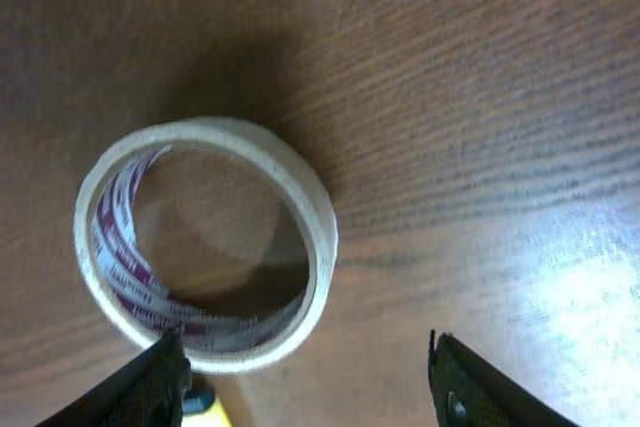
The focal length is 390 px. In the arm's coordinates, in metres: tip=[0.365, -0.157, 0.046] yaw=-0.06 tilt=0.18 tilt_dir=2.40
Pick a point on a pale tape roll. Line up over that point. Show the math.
Pale tape roll: pixel (234, 344)
Spot straight below the gripper: (325, 287)
Error right in the image ~ -0.036 m
Error up in the image ~ -0.033 m
Image right, in the arm's axes = (cos(yaw), sin(yaw)) = (cos(-0.06), sin(-0.06)) = (0.998, -0.060)
Image up, in the arm's axes = (-sin(yaw), cos(yaw)) = (0.060, 0.998)
Move = error right * image right + error up * image up = -0.036 * (0.998, -0.060) + (-0.033) * (0.060, 0.998) = (-0.038, -0.031) m
New position = tip + move = (0.365, -0.157) + (-0.038, -0.031) = (0.327, -0.188) m
Distance to move = sqrt((-0.038)**2 + (-0.031)**2) = 0.049 m
Lined up before the move (within 0.02 m)? 0.049 >= 0.02, so no
